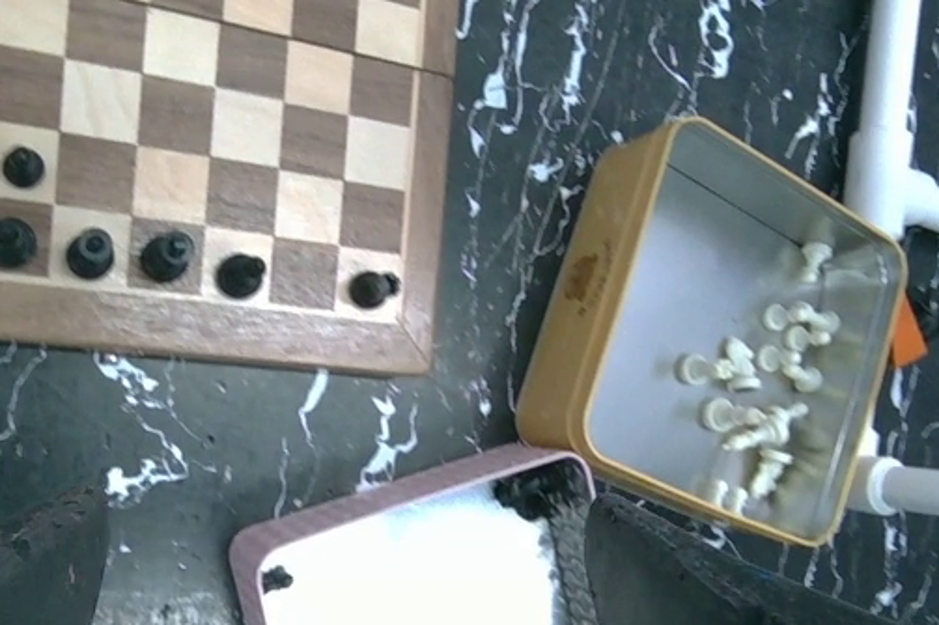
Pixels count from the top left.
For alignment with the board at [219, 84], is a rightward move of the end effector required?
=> no
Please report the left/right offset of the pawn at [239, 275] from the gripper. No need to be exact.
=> left: 5 centimeters
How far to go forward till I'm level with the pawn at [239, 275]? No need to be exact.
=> 18 centimeters
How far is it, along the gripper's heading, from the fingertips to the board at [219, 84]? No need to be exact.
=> 25 centimeters
